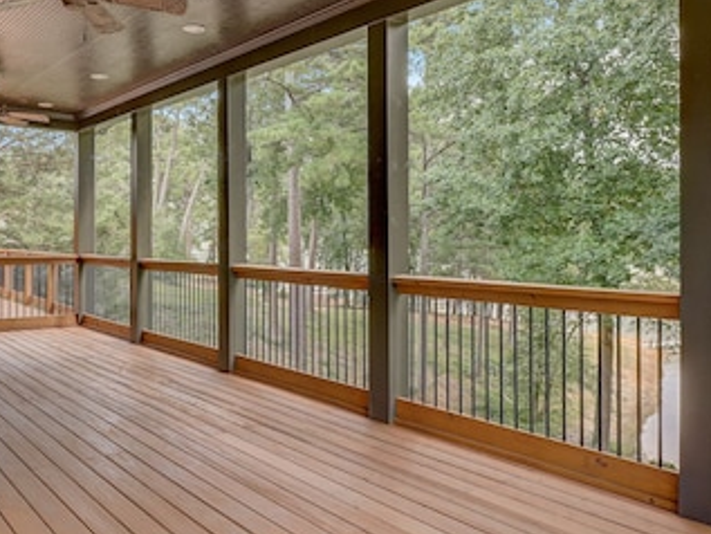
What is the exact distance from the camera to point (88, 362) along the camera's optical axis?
19.5 feet

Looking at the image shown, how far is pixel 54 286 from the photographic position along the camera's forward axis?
8.20 m

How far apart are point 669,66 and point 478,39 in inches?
86.5

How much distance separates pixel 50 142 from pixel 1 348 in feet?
32.7

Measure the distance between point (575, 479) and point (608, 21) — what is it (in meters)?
4.75

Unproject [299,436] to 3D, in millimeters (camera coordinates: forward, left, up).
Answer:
(3988, 372, -1049)

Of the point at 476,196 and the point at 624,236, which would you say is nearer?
the point at 624,236

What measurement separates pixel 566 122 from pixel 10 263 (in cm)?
679

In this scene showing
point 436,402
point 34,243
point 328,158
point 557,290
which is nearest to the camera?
point 557,290

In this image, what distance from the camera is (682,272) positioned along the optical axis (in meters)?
3.15

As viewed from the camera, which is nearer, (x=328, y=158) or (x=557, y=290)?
(x=557, y=290)

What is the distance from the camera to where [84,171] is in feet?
27.0

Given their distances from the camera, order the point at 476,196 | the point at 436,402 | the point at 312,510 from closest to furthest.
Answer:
the point at 312,510, the point at 436,402, the point at 476,196

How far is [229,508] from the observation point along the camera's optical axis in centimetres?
287

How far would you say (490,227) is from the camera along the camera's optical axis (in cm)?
755

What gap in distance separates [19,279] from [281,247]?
4555mm

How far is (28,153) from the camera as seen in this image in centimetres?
1472

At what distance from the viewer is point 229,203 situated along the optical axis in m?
5.76

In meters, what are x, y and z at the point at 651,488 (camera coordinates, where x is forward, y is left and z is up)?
(3.25, -1.34, -1.02)

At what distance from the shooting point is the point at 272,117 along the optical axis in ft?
35.7

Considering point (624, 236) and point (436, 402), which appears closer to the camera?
point (436, 402)

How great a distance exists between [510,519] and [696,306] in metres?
1.25

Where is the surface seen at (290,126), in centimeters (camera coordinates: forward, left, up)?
(1016, 109, 226)
